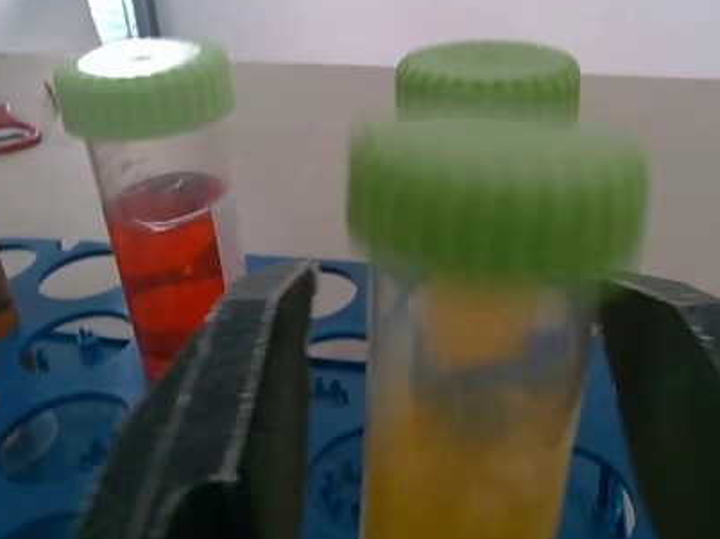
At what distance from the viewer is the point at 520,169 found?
74 millimetres

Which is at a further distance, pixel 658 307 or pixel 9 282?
pixel 9 282

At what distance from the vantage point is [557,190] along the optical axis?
7.5 centimetres

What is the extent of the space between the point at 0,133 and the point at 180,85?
0.424 meters

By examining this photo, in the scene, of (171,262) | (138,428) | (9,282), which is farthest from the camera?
(9,282)

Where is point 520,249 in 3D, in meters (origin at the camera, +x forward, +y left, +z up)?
(0.076, -0.017, 0.002)

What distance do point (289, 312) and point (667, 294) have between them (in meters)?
0.044

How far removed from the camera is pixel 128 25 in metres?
0.908

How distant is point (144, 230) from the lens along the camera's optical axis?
156 mm

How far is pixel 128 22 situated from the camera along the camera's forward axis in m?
0.905

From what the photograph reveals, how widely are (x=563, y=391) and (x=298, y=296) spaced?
3.5 centimetres

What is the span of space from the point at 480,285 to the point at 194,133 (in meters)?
0.085

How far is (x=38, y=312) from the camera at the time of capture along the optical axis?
7.92 inches

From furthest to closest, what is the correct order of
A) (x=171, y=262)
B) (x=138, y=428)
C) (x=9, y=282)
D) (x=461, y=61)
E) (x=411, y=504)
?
1. (x=9, y=282)
2. (x=171, y=262)
3. (x=461, y=61)
4. (x=411, y=504)
5. (x=138, y=428)

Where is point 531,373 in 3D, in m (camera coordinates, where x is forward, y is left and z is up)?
(0.084, -0.020, -0.012)

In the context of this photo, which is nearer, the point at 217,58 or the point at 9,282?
the point at 217,58

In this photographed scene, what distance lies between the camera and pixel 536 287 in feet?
0.257

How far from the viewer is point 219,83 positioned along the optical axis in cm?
14.4

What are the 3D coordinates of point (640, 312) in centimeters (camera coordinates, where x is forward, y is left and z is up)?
(8.5, -3.4, -0.5)

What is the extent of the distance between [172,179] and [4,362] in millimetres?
75

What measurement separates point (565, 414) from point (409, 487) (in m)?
0.023

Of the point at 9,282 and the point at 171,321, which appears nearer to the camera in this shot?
the point at 171,321

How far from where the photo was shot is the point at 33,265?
21.9cm
